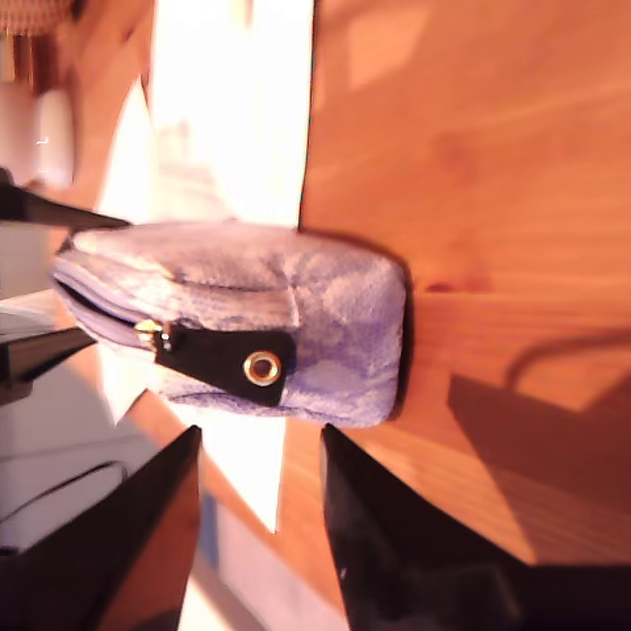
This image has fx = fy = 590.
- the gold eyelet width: 0.010 m
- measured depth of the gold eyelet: 0.162 m
